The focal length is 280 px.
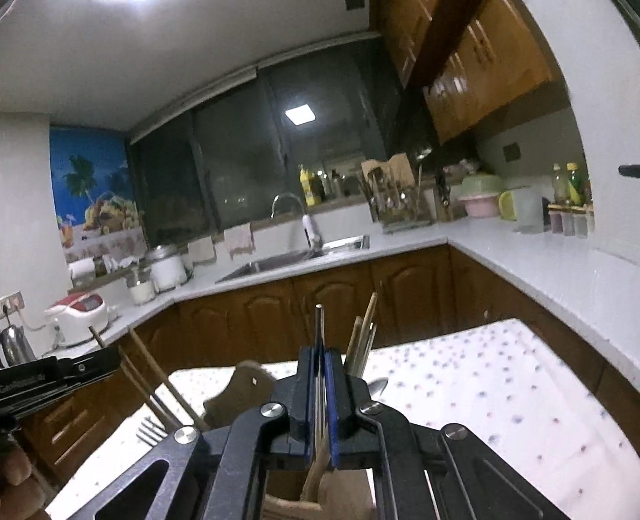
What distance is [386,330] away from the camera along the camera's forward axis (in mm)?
1241

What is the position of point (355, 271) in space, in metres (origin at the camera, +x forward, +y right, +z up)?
(1.210, 0.154, -0.048)

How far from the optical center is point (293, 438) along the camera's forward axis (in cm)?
6.7

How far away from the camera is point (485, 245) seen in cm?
80.7

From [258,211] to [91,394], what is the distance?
5.196 ft

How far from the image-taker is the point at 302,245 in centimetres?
178.4

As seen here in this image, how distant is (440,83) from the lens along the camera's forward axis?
1206 millimetres

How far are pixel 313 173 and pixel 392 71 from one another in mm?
986

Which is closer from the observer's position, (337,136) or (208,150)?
(337,136)

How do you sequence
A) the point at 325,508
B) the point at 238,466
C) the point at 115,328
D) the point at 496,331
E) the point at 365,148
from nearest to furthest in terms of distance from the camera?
the point at 238,466
the point at 325,508
the point at 496,331
the point at 115,328
the point at 365,148

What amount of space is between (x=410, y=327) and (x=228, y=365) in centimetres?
99.7

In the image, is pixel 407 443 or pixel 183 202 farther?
pixel 183 202

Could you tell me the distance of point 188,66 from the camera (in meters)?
1.452

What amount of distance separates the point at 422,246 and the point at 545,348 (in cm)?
85.2

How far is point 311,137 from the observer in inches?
71.85

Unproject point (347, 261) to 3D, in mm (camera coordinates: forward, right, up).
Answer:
(1201, 117, -7)

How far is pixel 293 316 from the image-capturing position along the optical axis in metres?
1.303

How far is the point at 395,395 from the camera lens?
0.362m

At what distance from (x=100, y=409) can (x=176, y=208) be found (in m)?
1.711

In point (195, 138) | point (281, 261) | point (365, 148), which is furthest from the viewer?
point (195, 138)

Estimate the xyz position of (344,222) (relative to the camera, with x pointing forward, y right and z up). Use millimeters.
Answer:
(1702, 150, 232)

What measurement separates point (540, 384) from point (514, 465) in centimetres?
13.8

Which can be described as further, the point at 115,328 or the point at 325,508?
the point at 115,328
